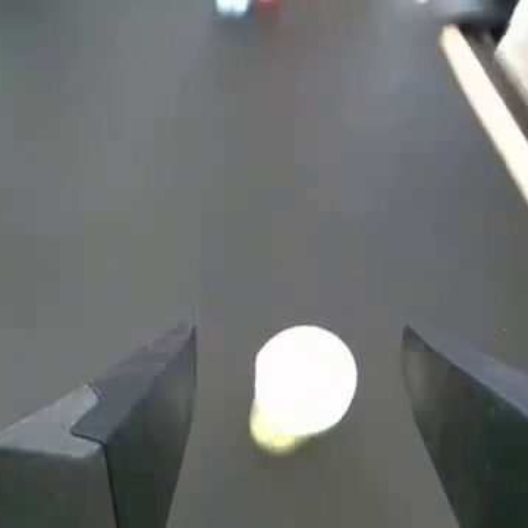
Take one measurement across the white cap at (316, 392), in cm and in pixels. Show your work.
Actual size: about 2.7 cm
Edge pixels: (254, 386), (354, 396)
Size in the image = sqrt((354 - 254)^2 + (396 - 386)^2) = 100 px
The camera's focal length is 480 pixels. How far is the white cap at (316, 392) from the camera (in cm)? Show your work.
Distance = focal length * actual size / size in the image = 480 * 2.7 / 100 = 13.0 cm
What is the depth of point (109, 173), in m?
0.231
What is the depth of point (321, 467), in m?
0.174
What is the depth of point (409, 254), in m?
0.221
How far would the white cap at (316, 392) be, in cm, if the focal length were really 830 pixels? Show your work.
Distance = focal length * actual size / size in the image = 830 * 2.7 / 100 = 22.4 cm
